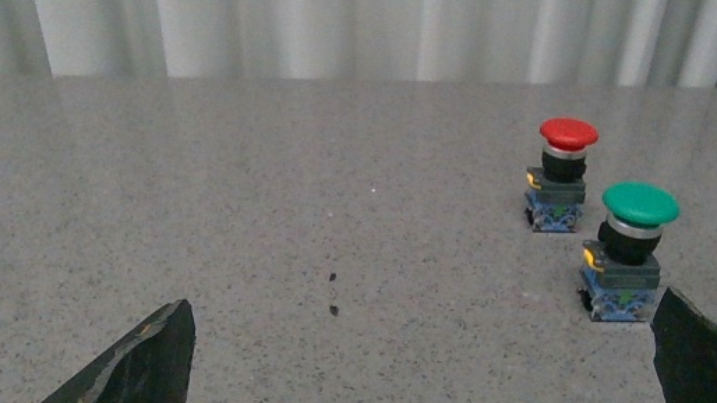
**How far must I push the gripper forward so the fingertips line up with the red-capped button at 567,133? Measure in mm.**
262 millimetres

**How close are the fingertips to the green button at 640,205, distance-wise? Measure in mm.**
233 millimetres

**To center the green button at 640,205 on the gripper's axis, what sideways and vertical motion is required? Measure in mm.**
Right 137 millimetres, then down 80 millimetres

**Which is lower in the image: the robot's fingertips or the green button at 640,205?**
The robot's fingertips

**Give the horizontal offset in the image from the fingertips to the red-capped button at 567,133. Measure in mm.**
Right 126 millimetres

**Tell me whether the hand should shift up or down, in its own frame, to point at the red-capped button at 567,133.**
Down

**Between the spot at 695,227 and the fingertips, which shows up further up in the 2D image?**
The spot at 695,227

